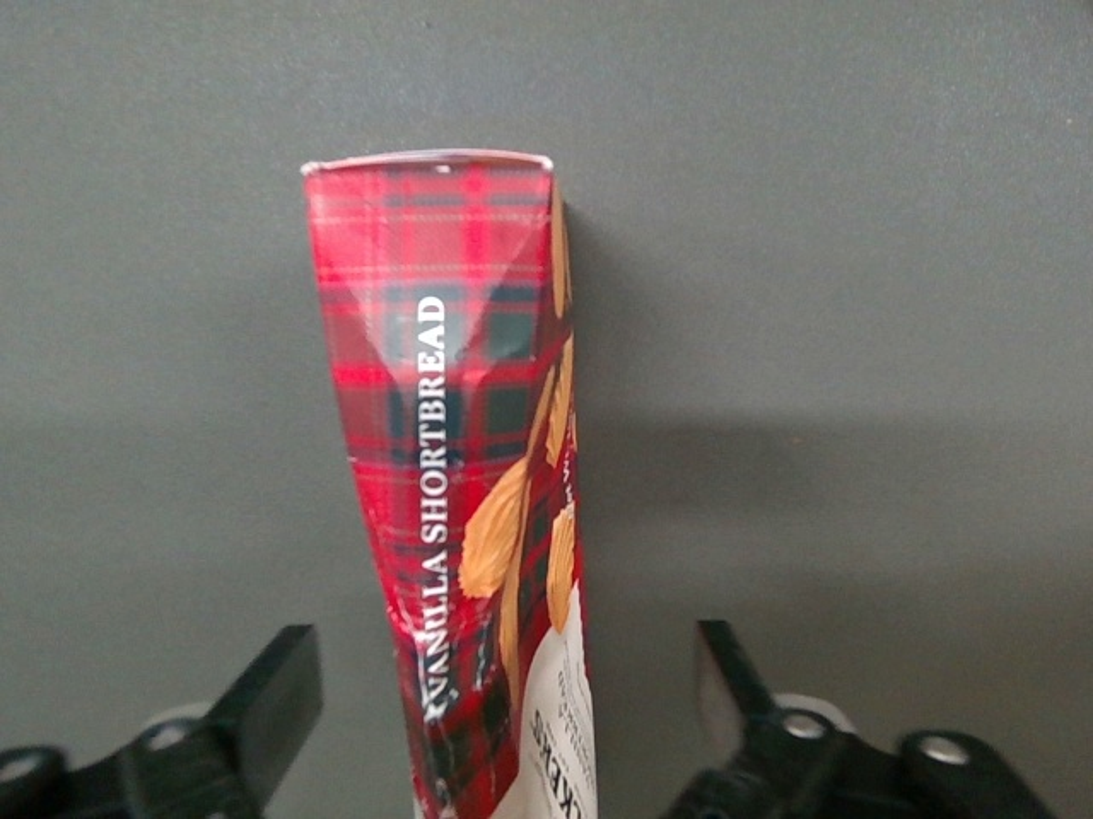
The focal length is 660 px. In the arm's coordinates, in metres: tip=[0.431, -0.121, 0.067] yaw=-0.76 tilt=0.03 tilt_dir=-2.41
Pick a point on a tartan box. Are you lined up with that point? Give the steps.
Tartan box: at (438, 248)
Going straight down, the gripper lands at: (502, 630)
Gap right in the picture ≈ -0.003 m
Gap up in the picture ≈ 0.089 m
Picture right, in the arm's axes = (cos(yaw), sin(yaw)) = (cos(-0.76), sin(-0.76)) = (0.725, -0.689)
Picture up, in the arm's axes = (-sin(yaw), cos(yaw)) = (0.689, 0.725)
Move = gap right × picture right + gap up × picture up = -0.003 × (0.725, -0.689) + 0.089 × (0.689, 0.725) = (0.059, 0.067) m
New position = tip + move = (0.431, -0.121) + (0.059, 0.067) = (0.490, -0.054) m
Distance to move = √(0.059² + 0.067²) = 0.089 m
Lined up (within 0.02 m)? 0.089 ≥ 0.02, so no
